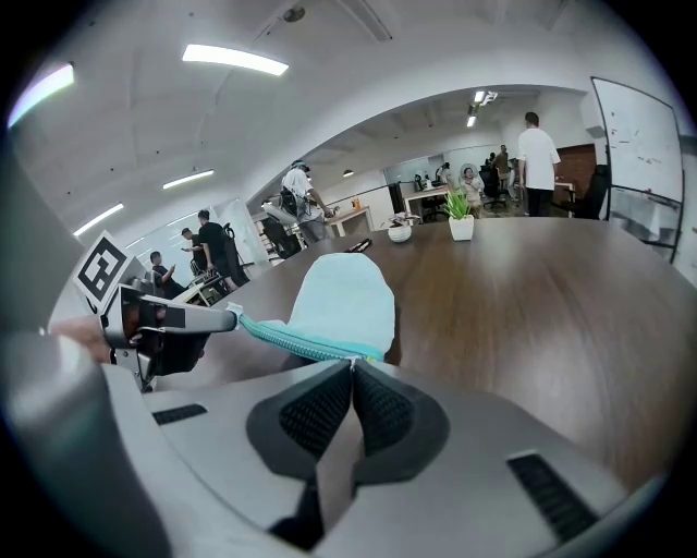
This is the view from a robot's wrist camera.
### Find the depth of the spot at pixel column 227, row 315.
15.7 centimeters

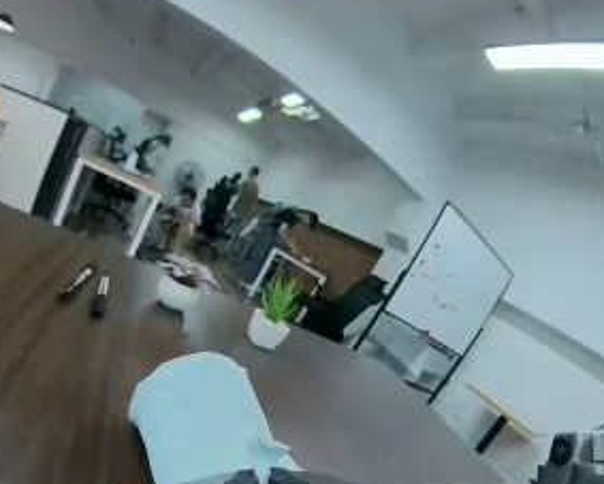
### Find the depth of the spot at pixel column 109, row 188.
358.3 centimeters

